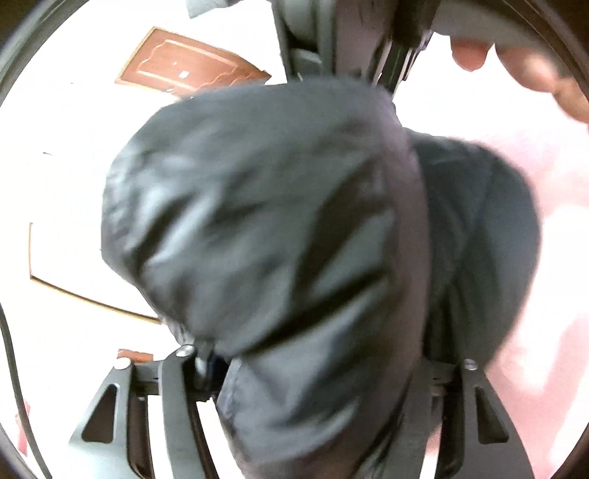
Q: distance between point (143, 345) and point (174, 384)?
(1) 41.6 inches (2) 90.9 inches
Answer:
2
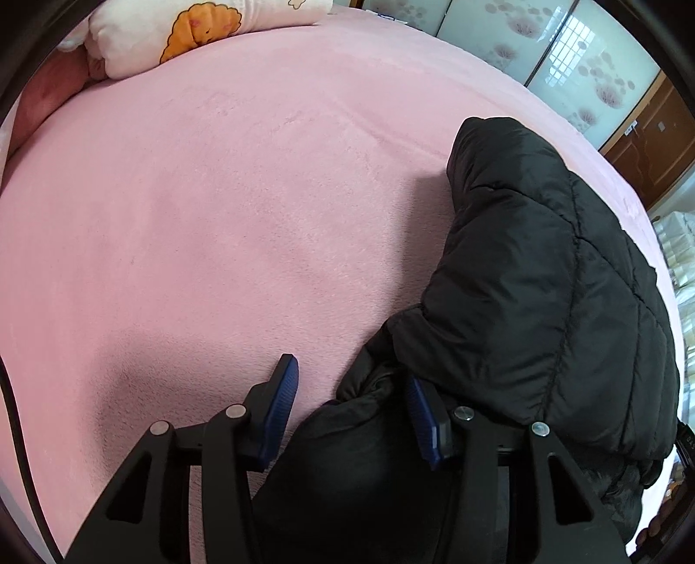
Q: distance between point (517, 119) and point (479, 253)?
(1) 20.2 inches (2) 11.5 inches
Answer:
1
